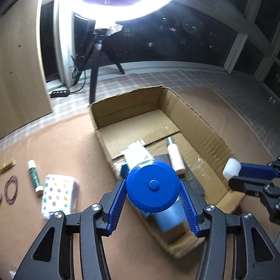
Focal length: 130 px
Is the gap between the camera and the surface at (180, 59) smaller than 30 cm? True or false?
false
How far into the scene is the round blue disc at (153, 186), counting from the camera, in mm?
108
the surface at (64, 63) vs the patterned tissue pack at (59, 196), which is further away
surface at (64, 63)
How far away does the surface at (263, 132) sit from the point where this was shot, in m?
0.334
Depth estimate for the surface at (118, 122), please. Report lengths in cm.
27.4
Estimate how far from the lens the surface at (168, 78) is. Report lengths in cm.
43.8
